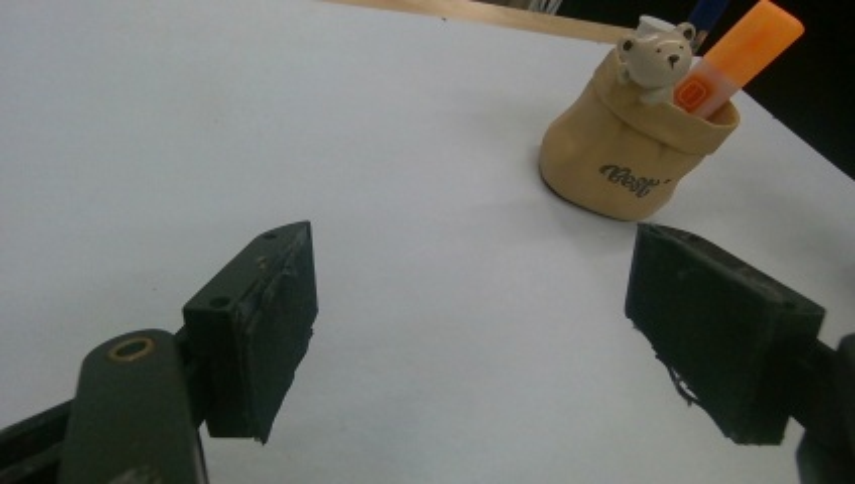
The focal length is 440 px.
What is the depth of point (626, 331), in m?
0.216
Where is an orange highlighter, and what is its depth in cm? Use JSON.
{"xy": [741, 51], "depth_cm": 22.4}
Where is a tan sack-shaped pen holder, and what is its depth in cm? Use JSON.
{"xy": [630, 152], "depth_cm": 23.3}
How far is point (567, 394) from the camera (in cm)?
18.2
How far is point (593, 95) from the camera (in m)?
0.241
